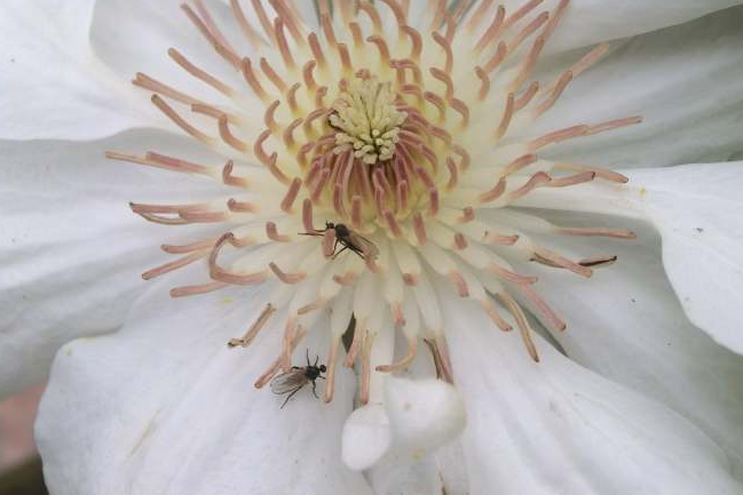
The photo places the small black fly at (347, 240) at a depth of 6.2 in.
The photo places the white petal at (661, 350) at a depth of 6.1 in.
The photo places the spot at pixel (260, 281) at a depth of 6.2 in.
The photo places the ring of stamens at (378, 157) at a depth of 6.3 in.
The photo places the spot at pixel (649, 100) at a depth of 6.4 in.
